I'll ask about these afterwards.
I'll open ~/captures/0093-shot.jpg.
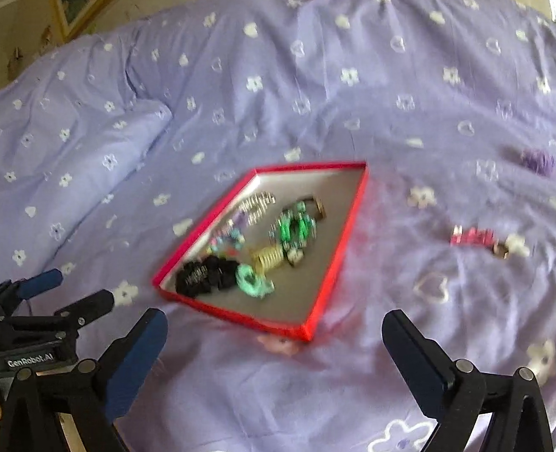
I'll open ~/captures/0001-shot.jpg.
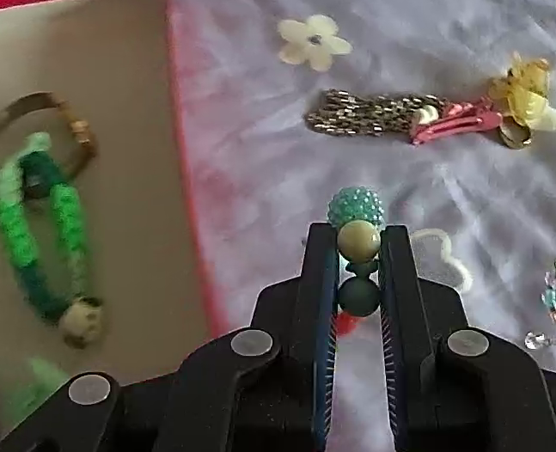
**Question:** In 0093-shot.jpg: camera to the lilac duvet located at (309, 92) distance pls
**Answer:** About 56.5 centimeters.

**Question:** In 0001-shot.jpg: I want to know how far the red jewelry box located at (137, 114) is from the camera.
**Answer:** About 25.8 centimeters.

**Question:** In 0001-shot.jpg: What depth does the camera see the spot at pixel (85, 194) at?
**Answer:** About 23.7 centimeters.

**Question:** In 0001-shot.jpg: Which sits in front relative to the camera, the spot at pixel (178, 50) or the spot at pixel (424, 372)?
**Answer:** The spot at pixel (424, 372).

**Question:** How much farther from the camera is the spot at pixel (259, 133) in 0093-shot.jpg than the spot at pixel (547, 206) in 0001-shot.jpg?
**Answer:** 32.9 centimeters.

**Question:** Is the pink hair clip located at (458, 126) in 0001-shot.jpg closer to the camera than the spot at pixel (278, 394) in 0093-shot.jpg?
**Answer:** No.

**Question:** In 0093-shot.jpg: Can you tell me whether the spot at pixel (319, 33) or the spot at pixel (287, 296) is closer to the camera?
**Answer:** The spot at pixel (287, 296).

